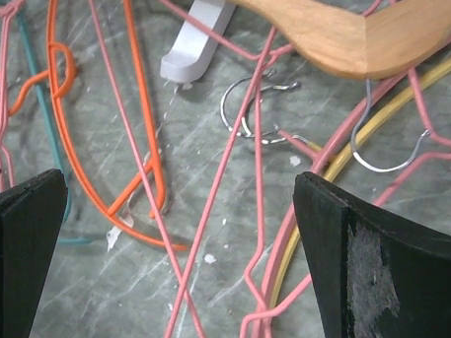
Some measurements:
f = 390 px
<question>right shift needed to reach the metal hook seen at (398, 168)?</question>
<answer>yes</answer>
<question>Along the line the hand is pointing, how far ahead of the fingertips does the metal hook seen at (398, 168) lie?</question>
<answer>5.7 centimetres</answer>
